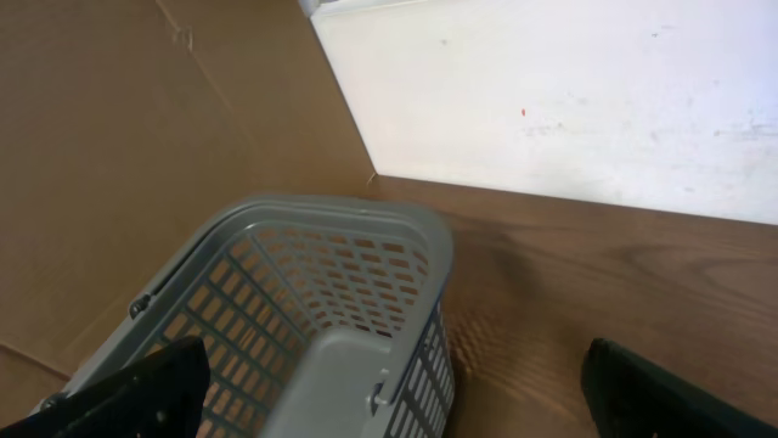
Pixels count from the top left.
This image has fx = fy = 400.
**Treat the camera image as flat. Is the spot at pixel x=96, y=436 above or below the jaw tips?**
below

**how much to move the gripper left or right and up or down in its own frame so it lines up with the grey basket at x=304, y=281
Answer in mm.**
left 115 millimetres, then down 231 millimetres

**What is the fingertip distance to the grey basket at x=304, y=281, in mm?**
approximately 444 millimetres

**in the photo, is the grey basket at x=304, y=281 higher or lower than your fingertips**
higher

